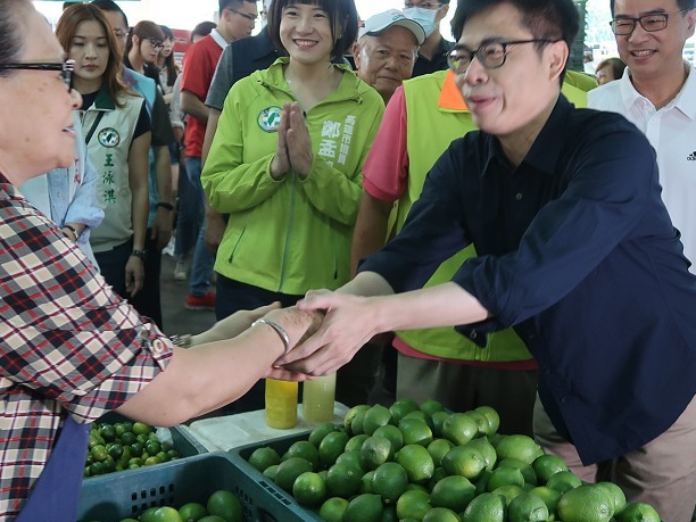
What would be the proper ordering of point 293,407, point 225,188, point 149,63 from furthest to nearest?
1. point 149,63
2. point 225,188
3. point 293,407

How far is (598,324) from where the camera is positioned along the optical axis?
5.27 ft

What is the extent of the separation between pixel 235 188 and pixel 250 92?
33cm

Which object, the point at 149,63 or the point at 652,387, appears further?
the point at 149,63

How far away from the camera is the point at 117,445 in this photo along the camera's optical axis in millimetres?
1976

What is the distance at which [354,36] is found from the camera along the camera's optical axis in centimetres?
262

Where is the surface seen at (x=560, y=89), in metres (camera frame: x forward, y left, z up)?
(1.68, -0.42, 0.34)

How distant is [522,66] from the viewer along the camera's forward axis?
1.58 metres

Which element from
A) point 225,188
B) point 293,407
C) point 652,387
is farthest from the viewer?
point 225,188

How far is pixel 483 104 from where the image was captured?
1.60 m

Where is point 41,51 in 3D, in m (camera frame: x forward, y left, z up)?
(1.09, 0.41, 0.28)

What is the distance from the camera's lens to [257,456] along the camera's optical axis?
1701 millimetres

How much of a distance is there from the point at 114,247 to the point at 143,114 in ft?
1.78

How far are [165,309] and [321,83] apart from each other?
10.6ft

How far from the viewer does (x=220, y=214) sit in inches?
120

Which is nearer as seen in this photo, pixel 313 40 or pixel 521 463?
pixel 521 463

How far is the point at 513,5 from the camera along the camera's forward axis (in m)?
1.57

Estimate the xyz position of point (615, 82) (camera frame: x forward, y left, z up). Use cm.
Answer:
(245, -77, 52)

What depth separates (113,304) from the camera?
1.00m

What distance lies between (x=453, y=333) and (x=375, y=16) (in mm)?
1364

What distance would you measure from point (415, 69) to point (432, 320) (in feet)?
8.16

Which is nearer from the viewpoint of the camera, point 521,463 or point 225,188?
point 521,463

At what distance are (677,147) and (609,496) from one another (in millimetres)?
1182
